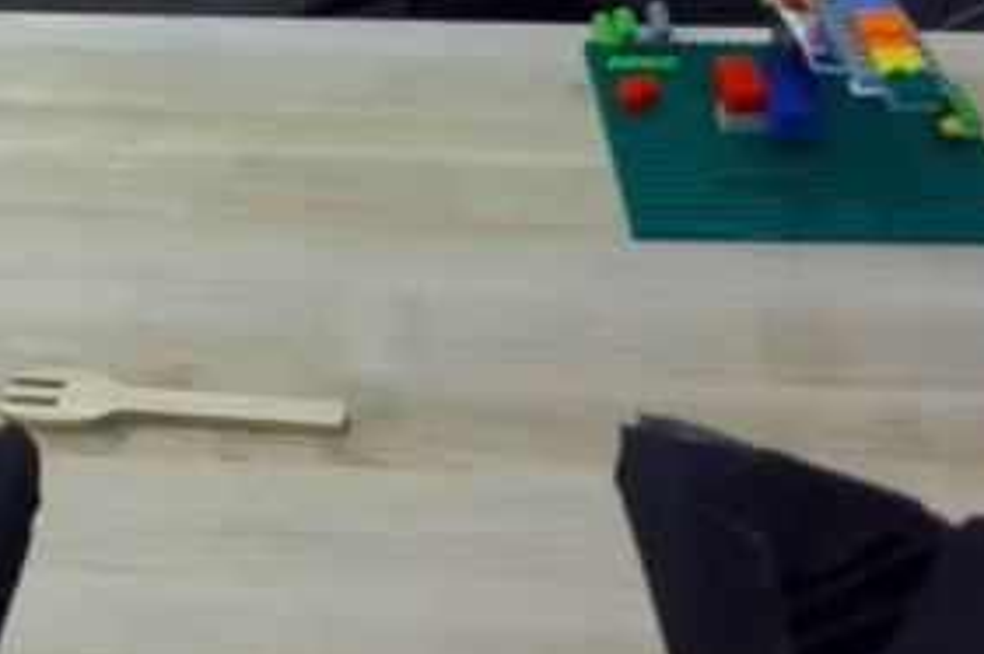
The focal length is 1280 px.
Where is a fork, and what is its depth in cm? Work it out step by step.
Position in the image: (169, 403)
Opposite edges: (1, 398), (348, 407)
Size in pixels = sqrt((348 - 1)**2 + (407 - 398)**2) = 347 px
True size ~ 11.4 cm
Distance from the camera = focal length * true size / size in pixels = 1280 * 11.4 / 347 = 42.1 cm
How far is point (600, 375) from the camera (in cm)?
43.9
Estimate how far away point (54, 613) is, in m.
0.362
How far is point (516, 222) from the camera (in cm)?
50.9
